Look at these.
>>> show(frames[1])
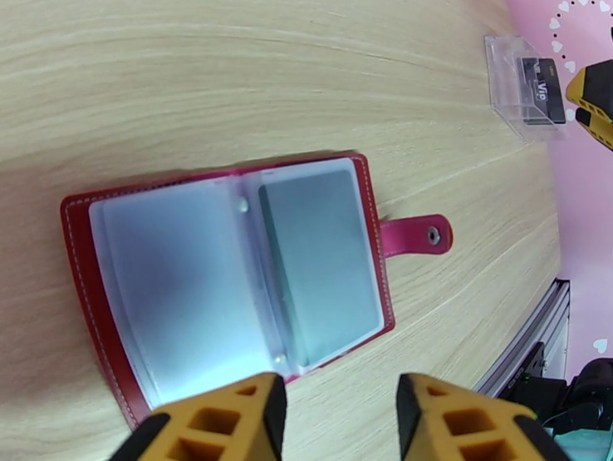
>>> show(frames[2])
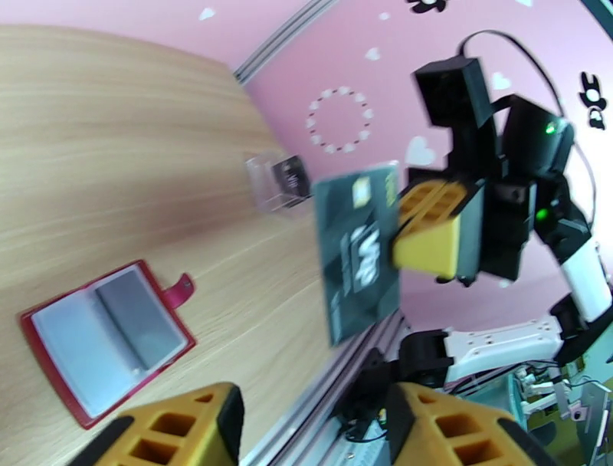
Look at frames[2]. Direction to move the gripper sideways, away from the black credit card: left.
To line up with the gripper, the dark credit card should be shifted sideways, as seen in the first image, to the left.
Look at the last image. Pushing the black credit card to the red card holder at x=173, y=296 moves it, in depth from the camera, farther
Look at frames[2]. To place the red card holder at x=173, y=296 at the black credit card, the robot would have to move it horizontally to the right in the image.
